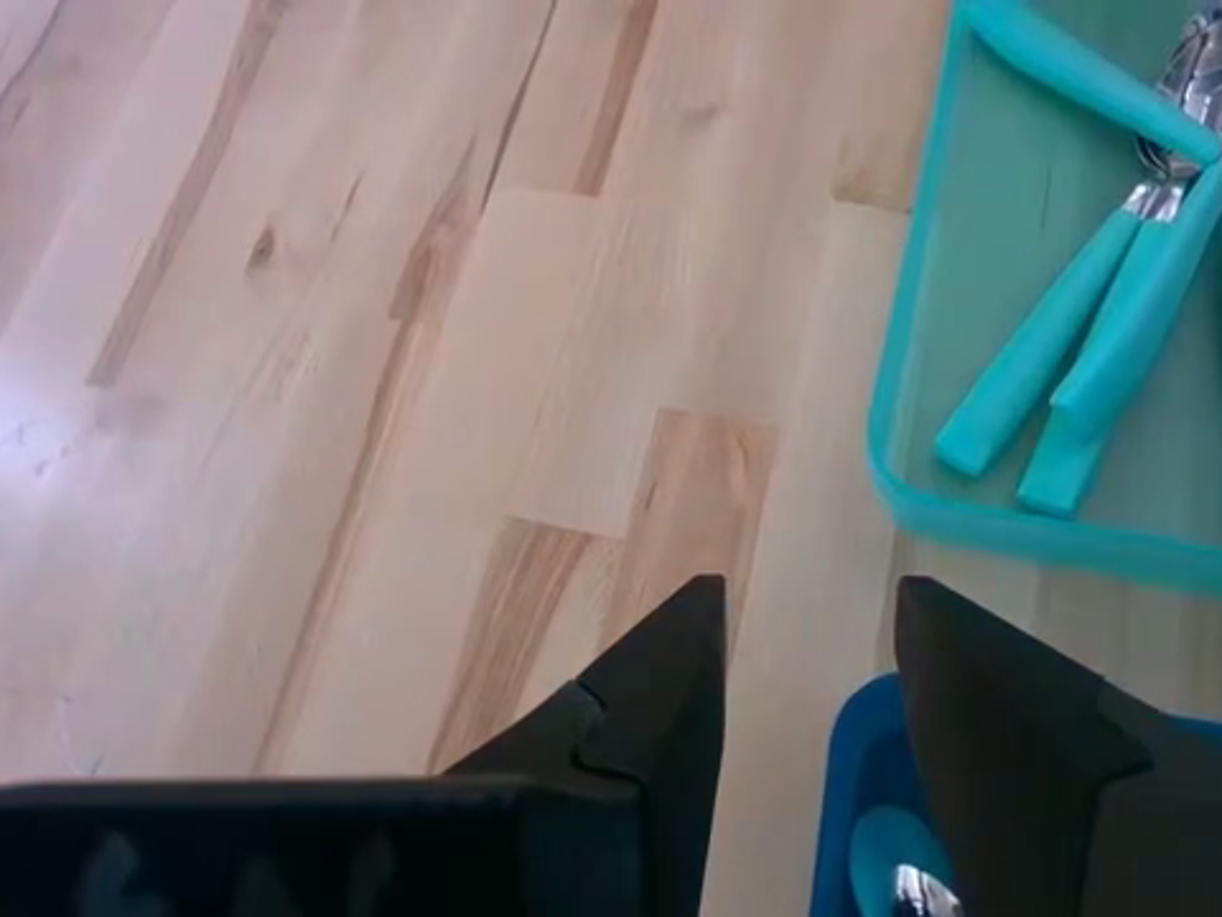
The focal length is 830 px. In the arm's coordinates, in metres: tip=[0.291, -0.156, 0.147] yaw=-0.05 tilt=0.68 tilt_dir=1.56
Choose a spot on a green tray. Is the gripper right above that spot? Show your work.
Green tray: pixel (907, 383)
Spot straight below the gripper: (790, 691)
Gap right in the picture ≈ 0.042 m
Gap up in the picture ≈ 0.101 m
Picture right, in the arm's axes = (cos(yaw), sin(yaw)) = (cos(-0.05), sin(-0.05)) = (0.999, -0.050)
Picture up, in the arm's axes = (-sin(yaw), cos(yaw)) = (0.050, 0.999)
Move = gap right · picture right + gap up · picture up = 0.042 · (0.999, -0.050) + 0.101 · (0.050, 0.999) = (0.047, 0.099) m
New position = tip + move = (0.291, -0.156) + (0.047, 0.099) = (0.338, -0.057) m
Length of the move = √(0.047² + 0.099²) = 0.110 m
Lined up (within 0.02 m)? 0.110 ≥ 0.02, so no
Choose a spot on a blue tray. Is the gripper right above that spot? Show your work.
Blue tray: pixel (851, 767)
Spot straight below the gripper: (790, 691)
Gap right in the picture ≈ 0.017 m
Gap up in the picture ≈ -0.023 m
Picture right, in the arm's axes = (cos(yaw), sin(yaw)) = (cos(-0.05), sin(-0.05)) = (0.999, -0.050)
Picture up, in the arm's axes = (-sin(yaw), cos(yaw)) = (0.050, 0.999)
Move = gap right · picture right + gap up · picture up = 0.017 · (0.999, -0.050) + (-0.023) · (0.050, 0.999) = (0.016, -0.024) m
New position = tip + move = (0.291, -0.156) + (0.016, -0.024) = (0.307, -0.180) m
Length of the move = √(0.016² + (-0.024)²) = 0.029 m
Lined up (within 0.02 m)? 0.029 ≥ 0.02, so no
